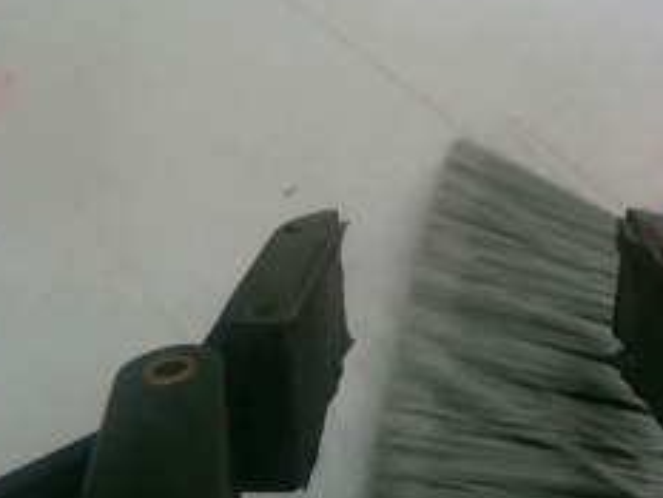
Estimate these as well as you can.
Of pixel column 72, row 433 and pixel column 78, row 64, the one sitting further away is pixel column 78, row 64.
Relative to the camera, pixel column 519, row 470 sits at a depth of 130 millimetres.
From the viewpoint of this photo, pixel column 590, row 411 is 132 millimetres away.
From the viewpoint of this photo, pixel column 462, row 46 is 187 millimetres away.
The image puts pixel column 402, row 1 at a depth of 201 millimetres.
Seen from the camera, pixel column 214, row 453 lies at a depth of 58 millimetres.
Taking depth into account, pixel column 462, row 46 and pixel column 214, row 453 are 161 millimetres apart.
